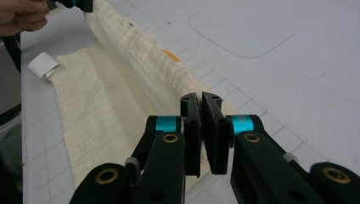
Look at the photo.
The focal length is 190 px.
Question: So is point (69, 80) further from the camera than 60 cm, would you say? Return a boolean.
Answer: false

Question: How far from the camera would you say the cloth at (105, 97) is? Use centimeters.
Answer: 23.7 cm

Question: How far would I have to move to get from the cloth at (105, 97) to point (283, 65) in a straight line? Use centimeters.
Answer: 21.4 cm

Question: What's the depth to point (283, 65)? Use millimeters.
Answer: 199 mm

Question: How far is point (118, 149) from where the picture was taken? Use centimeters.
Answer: 18.8 cm

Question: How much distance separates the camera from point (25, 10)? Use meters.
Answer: 0.271 m

